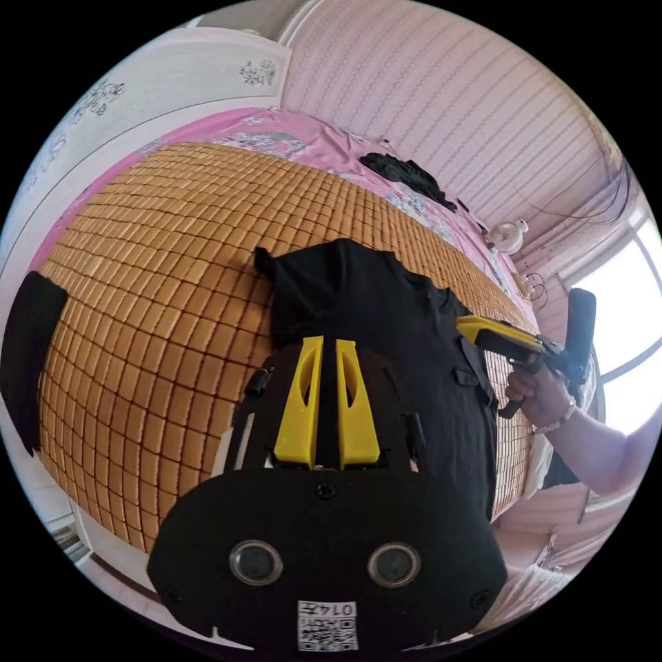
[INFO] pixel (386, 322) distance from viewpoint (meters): 0.309
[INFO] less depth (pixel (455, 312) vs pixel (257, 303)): pixel (257, 303)
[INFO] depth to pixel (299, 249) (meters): 0.301
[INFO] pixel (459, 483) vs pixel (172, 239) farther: pixel (459, 483)
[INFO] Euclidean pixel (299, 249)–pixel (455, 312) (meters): 0.390
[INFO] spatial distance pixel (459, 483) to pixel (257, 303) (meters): 0.471
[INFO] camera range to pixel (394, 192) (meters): 0.595
